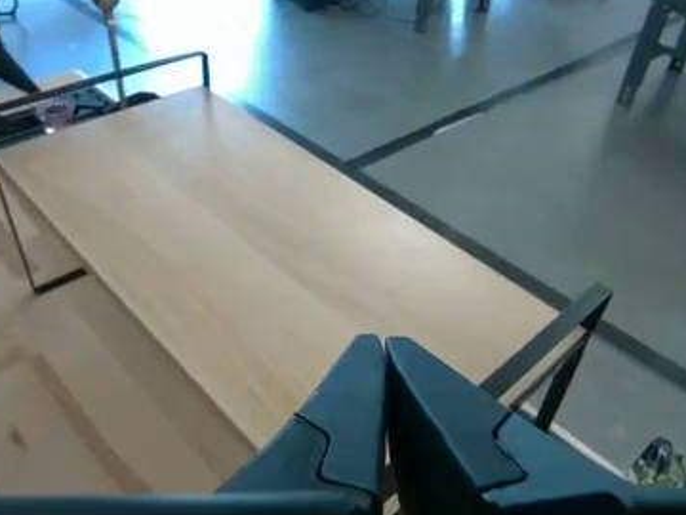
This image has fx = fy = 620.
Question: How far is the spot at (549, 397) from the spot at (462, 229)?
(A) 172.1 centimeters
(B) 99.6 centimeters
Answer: A

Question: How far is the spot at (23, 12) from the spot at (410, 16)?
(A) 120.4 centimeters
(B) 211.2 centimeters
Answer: B

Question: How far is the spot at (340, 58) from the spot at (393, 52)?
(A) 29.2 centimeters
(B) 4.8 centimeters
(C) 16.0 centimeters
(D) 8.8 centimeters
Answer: A

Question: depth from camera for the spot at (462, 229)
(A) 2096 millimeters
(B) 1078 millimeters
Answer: A

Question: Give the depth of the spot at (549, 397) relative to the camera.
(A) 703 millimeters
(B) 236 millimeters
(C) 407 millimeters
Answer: C

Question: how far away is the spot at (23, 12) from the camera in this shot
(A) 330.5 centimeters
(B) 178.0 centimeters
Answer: A

